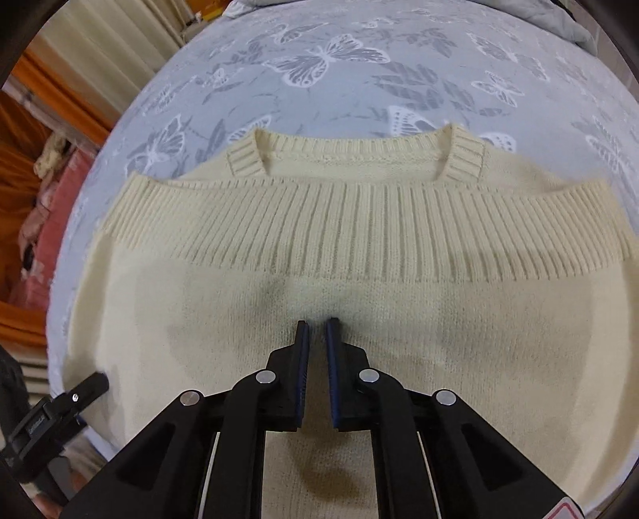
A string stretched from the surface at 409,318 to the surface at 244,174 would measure 6 in.
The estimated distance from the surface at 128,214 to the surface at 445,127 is 11 in.
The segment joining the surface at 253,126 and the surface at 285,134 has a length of 2 in.
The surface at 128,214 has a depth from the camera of 7 in.
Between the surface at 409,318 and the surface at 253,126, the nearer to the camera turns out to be the surface at 409,318.
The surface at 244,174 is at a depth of 7 in.
